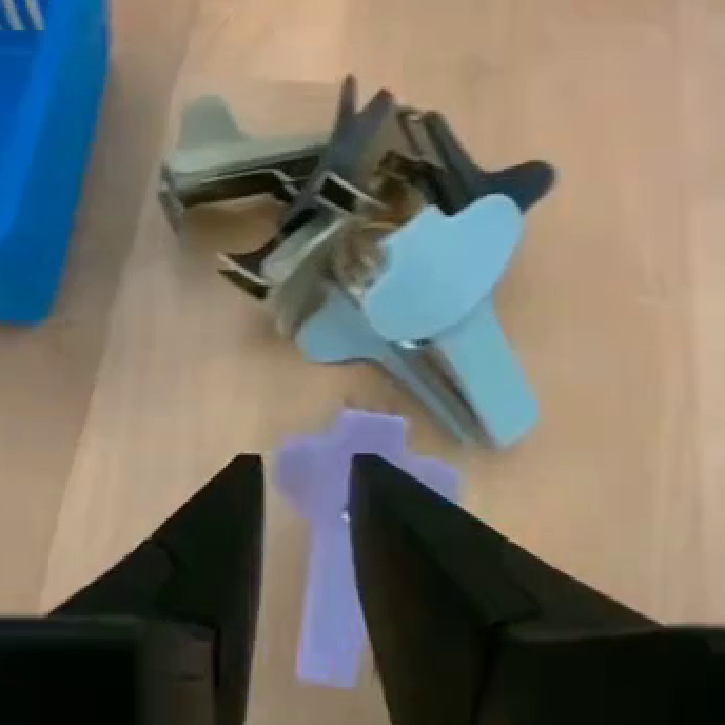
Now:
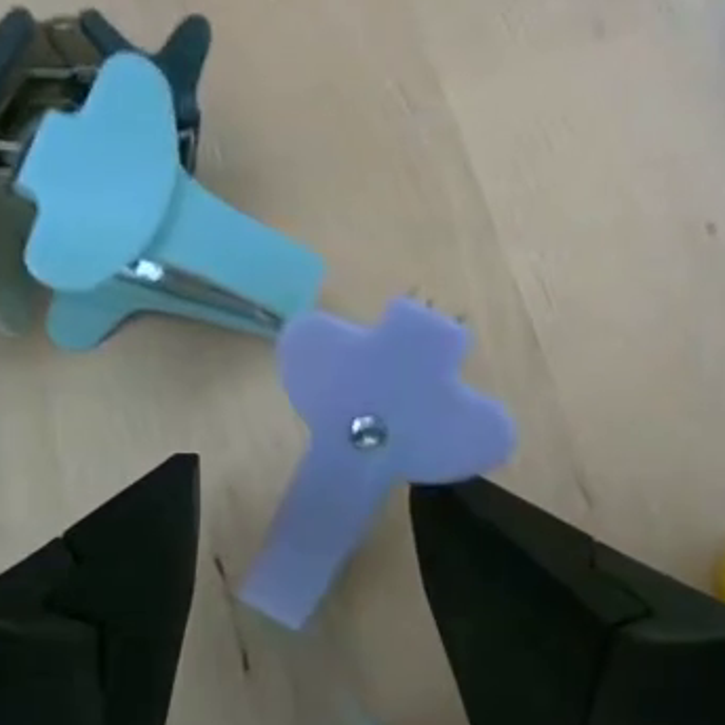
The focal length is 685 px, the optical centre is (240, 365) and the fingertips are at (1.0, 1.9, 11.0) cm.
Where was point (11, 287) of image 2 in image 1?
[299, 299]
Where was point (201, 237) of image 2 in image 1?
[470, 345]
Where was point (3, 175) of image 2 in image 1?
[351, 220]
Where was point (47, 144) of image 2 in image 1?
[419, 232]
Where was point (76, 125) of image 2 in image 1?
[446, 227]
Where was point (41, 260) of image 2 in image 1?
[376, 312]
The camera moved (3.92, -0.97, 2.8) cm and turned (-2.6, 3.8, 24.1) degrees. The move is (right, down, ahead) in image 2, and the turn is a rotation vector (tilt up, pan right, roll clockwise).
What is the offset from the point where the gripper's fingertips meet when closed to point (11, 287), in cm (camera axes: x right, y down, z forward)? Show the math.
In image 1: (299, 299)
Lens distortion: small
Without the rotation = (299, 299) rotated by (2.6, -3.8, -24.1) degrees = (216, 260)
Shift in x = 216 − 11 = 205 px
Pixels from centre = 216 − 240 = -24 px
Depth = (focal length × move right − pixels from centre × move ahead) ÷ shift = (685 × 3.92 − (-24) × 2.8) ÷ 205 = (2685.2 − (-67.2)) ÷ 205 = 2752.4 ÷ 205 = 13.4 cm
Right of the camera = (x − centre x) × depth ÷ focal length = (11 − 240) × 13.4 ÷ 685 = -4.5 cm
Down from the camera = (y − centre y) × depth ÷ focal length = (287 − 365) × 13.4 ÷ 685 = -1.5 cm
From the fingertips = (right, down, depth) − fingertips = (-4.5, -1.5, 13.4) − (1.0, 1.9, 11.0) = (-5.5, -3.4, 2.4) cm
If I closed now, would that point be between the fingertips? no
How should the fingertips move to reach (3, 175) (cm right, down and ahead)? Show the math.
In image 1: (351, 220)
Lens distortion: small
Without the rotation = (351, 220) rotated by (2.6, -3.8, -24.1) degrees = (232, 165)
Shift in x = 232 − 3 = 229 px
Pixels from centre = 232 − 240 = -8 px
Depth = (focal length × move right − pixels from centre × move ahead) ÷ shift = (685 × 3.92 − (-8) × 2.8) ÷ 229 = (2685.2 − (-22.4)) ÷ 229 = 2707.6 ÷ 229 = 11.8 cm
Right of the camera = (x − centre x) × depth ÷ focal length = (3 − 240) × 11.8 ÷ 685 = -4.1 cm
Down from the camera = (y − centre y) × depth ÷ focal length = (175 − 365) × 11.8 ÷ 685 = -3.3 cm
From the fingertips = (right, down, depth) − fingertips = (-4.1, -3.3, 11.8) − (1.0, 1.9, 11.0) = (-5.1, -5.2, 0.8) cm
If I closed now, would that point be between the fingertips? no
